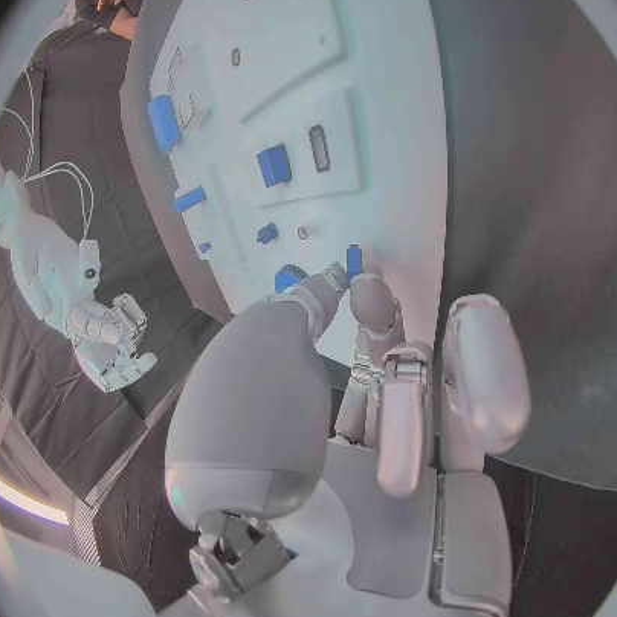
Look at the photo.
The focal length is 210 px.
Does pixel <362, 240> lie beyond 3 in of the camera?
Yes
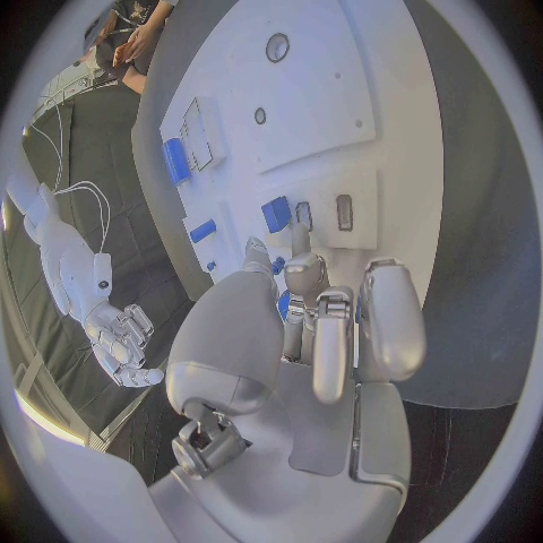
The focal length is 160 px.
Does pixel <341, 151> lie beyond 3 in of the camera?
Yes
